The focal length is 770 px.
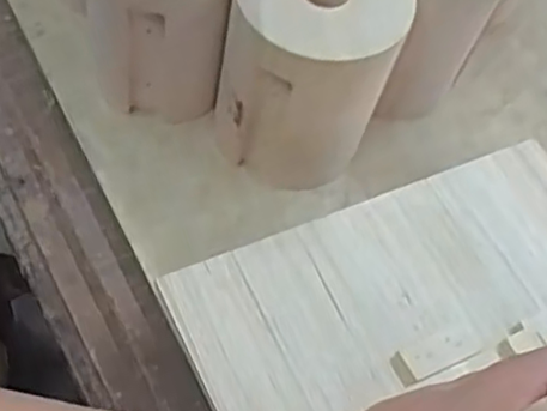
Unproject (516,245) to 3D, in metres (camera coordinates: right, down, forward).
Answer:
(0.114, 0.020, 0.385)

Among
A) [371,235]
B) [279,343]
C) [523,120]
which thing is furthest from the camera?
[523,120]

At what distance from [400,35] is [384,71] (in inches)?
0.75

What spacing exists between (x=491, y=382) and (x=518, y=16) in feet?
1.002

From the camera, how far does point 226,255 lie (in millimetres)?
359

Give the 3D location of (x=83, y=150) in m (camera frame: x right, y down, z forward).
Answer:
(-0.103, -0.030, 0.409)

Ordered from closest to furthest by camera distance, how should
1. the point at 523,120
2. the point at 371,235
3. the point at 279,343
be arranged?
the point at 279,343
the point at 371,235
the point at 523,120

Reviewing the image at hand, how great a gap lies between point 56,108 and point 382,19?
193 millimetres

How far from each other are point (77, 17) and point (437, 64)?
19.8cm

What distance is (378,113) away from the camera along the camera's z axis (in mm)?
438

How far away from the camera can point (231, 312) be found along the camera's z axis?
345mm

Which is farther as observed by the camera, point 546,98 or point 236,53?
point 546,98

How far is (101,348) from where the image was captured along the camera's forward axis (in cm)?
37.7

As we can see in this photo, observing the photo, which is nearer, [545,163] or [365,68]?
[365,68]

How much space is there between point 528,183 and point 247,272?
0.488 feet

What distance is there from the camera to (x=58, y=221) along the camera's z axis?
0.410 meters

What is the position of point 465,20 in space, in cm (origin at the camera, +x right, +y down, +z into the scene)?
(9.0, -8.8, 39.5)

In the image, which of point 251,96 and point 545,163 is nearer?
point 251,96

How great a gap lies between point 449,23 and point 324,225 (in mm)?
114

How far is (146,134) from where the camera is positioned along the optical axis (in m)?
0.417

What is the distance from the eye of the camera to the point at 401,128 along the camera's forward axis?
1.466ft

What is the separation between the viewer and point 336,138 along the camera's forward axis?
406mm

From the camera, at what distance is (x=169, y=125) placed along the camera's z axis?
1.394ft
